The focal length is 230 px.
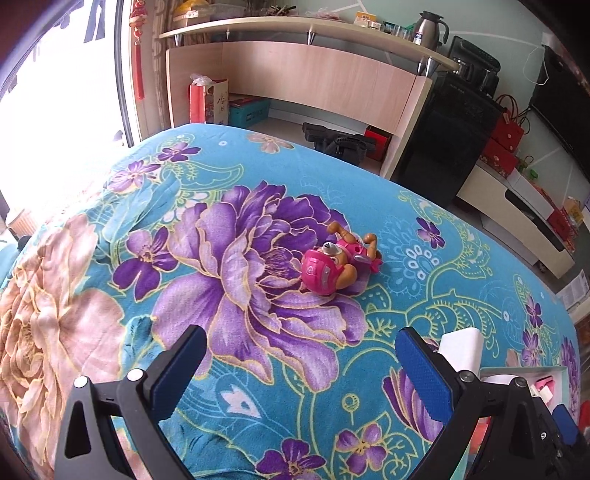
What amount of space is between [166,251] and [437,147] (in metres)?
1.19

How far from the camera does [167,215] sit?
0.20 m

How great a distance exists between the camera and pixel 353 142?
0.86 metres

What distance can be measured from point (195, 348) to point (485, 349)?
10.69 inches

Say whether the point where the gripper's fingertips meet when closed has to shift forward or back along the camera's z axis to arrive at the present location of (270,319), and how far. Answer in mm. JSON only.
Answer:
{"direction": "forward", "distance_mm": 38}

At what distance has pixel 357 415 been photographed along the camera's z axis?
132 millimetres

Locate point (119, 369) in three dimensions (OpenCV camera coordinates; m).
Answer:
(-0.134, 0.082, 0.115)

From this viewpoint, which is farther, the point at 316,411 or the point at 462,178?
the point at 462,178

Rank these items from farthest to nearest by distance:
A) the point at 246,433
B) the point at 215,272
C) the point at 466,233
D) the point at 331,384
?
the point at 466,233 > the point at 215,272 > the point at 331,384 > the point at 246,433

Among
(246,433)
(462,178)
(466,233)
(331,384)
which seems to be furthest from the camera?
(462,178)

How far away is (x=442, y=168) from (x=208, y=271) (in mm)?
1207

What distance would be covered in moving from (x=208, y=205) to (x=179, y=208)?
0.108 ft

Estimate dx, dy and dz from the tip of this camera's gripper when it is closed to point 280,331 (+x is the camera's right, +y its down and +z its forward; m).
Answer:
(-0.014, 0.018, 0.033)

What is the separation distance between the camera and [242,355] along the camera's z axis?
148mm

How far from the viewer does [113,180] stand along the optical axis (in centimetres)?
22.1

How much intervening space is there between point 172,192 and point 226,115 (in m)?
1.23

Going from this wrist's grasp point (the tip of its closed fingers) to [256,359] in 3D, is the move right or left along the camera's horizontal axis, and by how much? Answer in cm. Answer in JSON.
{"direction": "left", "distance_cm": 3.0}

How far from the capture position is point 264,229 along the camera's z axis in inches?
8.55

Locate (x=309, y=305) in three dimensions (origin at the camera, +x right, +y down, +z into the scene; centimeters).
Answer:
(0.9, 3.6, 18.0)

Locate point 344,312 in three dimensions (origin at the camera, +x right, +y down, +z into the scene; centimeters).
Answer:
(3.7, 4.3, 18.1)

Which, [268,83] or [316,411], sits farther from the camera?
[268,83]

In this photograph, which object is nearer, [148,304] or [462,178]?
[148,304]

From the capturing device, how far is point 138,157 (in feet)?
0.86

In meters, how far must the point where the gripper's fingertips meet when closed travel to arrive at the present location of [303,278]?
0.05

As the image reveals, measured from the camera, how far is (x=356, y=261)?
7.37 inches

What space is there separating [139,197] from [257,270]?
0.580 ft

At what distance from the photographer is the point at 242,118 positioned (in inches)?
46.90
